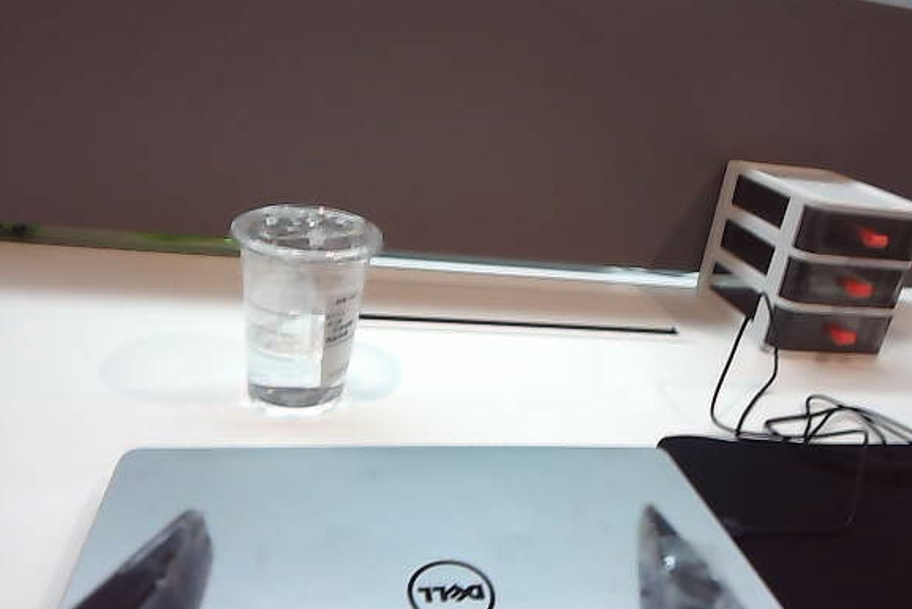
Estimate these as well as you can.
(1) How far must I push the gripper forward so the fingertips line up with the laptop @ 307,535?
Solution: 176 millimeters
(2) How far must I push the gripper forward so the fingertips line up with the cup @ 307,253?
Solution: 319 millimeters
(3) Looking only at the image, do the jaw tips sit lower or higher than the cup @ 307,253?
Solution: lower
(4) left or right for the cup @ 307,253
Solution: left
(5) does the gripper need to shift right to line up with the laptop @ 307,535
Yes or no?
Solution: no
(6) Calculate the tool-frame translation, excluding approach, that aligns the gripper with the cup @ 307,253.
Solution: 107 millimeters left; 137 millimeters down
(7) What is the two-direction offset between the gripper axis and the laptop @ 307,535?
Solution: 82 millimeters left; 215 millimeters down
